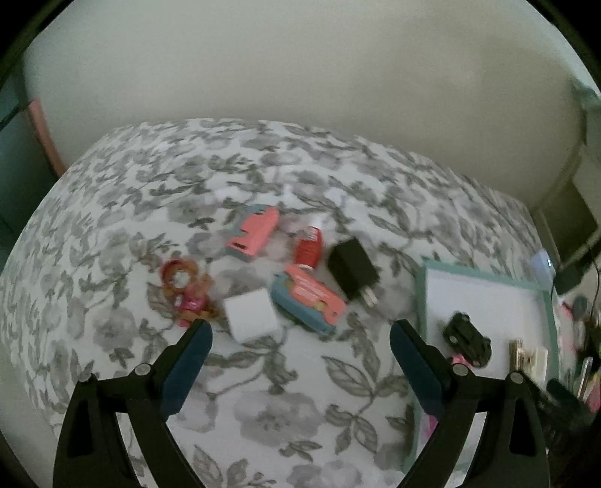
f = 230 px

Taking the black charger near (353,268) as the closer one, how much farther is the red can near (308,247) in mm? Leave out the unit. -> 34
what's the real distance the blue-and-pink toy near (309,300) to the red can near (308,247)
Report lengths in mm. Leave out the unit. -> 60
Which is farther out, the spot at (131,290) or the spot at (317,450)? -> spot at (131,290)
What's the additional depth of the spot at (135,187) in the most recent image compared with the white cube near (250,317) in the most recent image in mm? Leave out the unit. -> 123
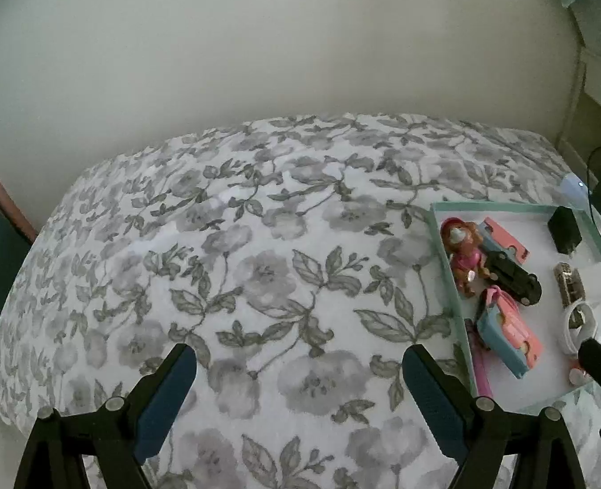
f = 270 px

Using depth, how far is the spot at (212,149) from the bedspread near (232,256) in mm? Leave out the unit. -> 284
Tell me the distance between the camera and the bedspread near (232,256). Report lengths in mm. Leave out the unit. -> 312
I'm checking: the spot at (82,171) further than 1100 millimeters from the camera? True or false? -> False
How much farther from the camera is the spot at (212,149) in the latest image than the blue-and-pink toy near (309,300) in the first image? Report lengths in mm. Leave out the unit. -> 282
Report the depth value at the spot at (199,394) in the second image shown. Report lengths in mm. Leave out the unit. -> 215
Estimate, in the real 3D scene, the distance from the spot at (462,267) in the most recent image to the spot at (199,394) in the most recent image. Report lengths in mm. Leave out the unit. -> 276
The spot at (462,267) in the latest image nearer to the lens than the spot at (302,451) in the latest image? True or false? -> False
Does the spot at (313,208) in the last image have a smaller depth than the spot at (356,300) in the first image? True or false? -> False
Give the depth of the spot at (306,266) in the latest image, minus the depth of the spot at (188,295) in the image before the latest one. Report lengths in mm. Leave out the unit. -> 90
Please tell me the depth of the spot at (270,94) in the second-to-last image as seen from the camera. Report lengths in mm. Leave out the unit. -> 409
